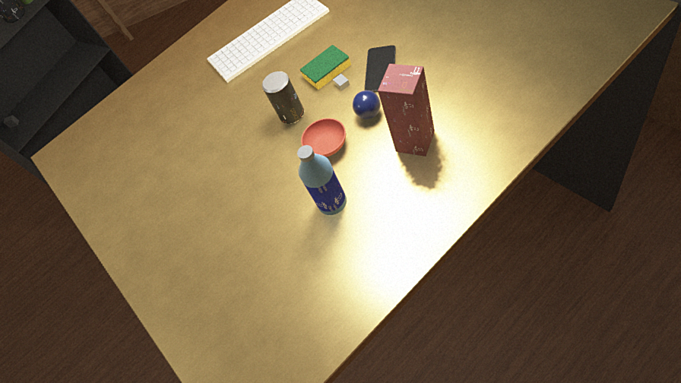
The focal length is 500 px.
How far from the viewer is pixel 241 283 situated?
1.035 metres

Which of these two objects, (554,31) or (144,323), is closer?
(144,323)

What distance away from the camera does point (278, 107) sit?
1185 millimetres

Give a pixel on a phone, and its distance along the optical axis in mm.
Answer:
(378,65), 1253 mm

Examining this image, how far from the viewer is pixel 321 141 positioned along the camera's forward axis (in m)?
1.175

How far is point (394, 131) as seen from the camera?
1.039 m

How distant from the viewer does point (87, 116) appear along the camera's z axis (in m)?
1.476

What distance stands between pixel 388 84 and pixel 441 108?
0.238 meters

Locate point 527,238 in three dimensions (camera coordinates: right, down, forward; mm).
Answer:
(716, 182, 1911)

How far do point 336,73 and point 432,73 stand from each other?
0.806ft

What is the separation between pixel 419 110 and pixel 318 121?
28.7cm

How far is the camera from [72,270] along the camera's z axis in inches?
95.78

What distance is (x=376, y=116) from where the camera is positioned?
1.177 metres

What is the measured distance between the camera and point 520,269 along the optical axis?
1.856 m

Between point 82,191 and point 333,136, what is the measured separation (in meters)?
0.688

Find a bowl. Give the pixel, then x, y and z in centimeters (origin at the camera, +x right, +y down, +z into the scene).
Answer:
[324, 136], at (-3.7, -13.1, 118.1)

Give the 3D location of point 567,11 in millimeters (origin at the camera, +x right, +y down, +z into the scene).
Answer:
(543, -430, 1192)

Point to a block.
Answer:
(341, 82)

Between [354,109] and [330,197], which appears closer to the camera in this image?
[330,197]

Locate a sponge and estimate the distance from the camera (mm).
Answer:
(325, 67), 1268 mm

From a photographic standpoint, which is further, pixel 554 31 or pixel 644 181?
pixel 644 181
